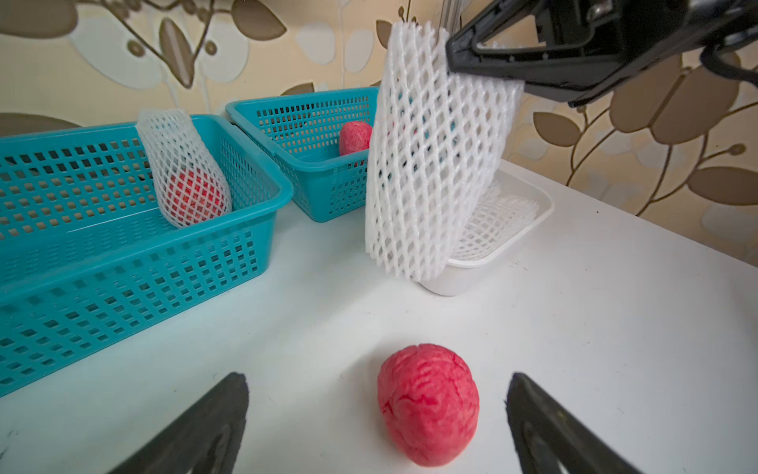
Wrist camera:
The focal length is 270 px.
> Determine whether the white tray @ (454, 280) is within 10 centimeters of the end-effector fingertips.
nope
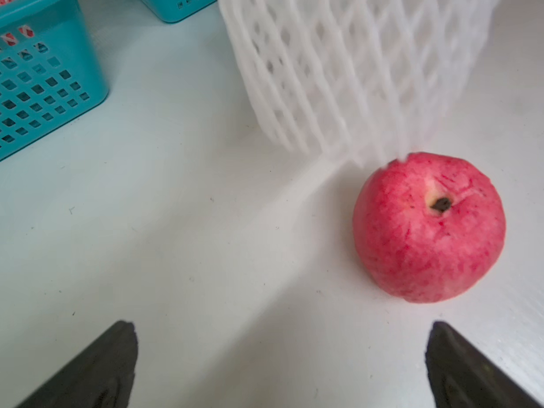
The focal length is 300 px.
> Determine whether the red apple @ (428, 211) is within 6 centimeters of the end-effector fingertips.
nope
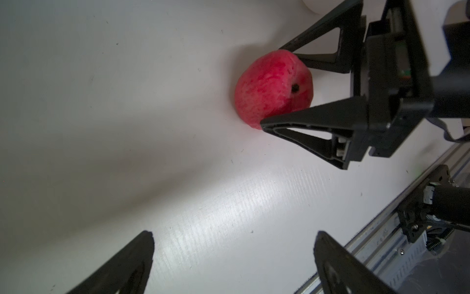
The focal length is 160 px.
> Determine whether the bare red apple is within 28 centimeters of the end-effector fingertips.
yep
